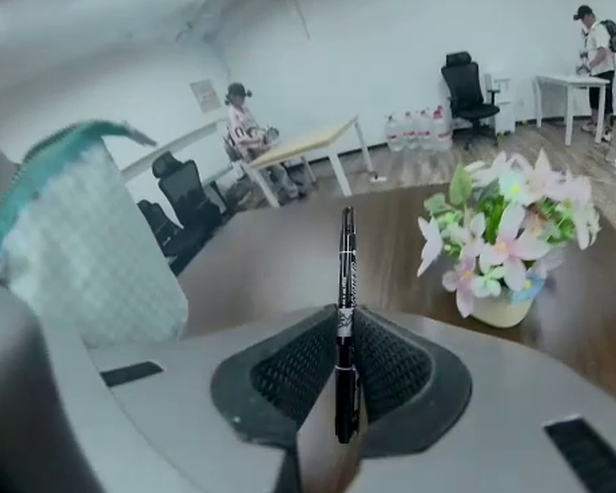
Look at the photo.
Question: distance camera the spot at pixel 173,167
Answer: Looks like 1.79m.

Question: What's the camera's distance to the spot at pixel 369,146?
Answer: Looks like 2.95m.

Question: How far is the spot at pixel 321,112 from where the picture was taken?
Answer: Depth: 2.87m.

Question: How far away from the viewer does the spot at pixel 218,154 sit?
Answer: Looks like 3.29m.

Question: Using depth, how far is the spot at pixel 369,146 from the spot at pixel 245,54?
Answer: About 2.81m, straight-line.

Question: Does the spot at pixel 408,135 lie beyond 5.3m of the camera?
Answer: No

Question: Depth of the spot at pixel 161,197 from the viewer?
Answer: Roughly 2.59m.

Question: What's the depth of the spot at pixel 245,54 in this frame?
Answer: About 2.58m from the camera.

